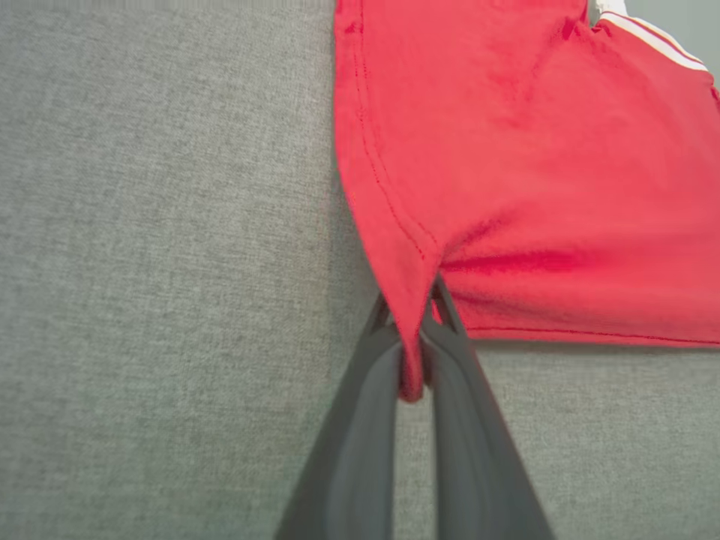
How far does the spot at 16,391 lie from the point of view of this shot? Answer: 10.6cm.
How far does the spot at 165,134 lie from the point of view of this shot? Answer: 13.9cm.
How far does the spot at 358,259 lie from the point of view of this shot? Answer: 14.1cm.
